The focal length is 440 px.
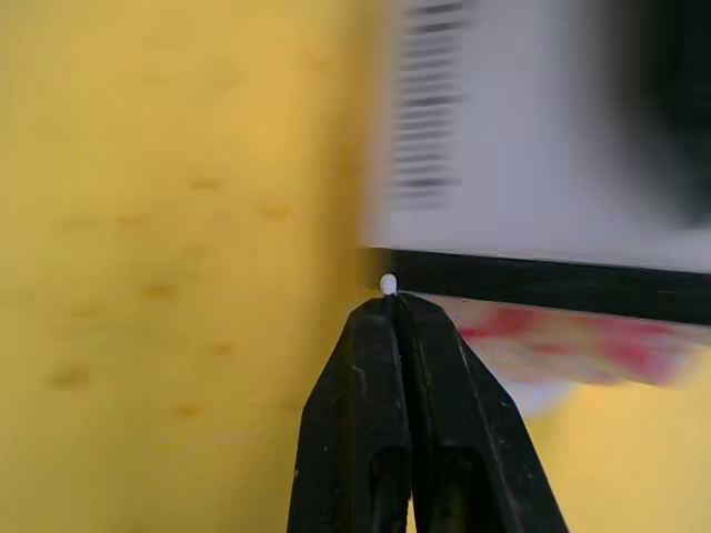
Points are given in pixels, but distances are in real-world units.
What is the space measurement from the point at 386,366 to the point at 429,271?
0.04 m

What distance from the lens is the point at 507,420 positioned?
6.4cm

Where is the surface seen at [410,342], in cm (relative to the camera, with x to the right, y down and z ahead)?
(0.9, 1.4, 7.7)

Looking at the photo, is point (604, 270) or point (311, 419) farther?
point (604, 270)

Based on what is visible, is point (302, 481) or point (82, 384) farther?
point (82, 384)

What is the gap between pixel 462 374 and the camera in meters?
0.07

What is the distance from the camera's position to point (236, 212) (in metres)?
0.15

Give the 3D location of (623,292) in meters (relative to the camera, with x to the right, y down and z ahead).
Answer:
(0.054, 0.006, 0.089)

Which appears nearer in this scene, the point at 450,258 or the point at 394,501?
the point at 394,501

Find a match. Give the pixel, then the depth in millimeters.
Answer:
(388, 283), 102 millimeters

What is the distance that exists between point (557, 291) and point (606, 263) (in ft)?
0.04

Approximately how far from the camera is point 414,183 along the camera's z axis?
0.10 metres

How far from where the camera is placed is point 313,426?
0.208ft

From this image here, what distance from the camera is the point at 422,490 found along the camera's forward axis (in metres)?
0.06

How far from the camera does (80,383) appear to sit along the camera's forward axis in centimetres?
12.5

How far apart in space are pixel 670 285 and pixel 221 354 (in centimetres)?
12.4

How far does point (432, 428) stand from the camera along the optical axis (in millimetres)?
60

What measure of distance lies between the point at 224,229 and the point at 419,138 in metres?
0.08
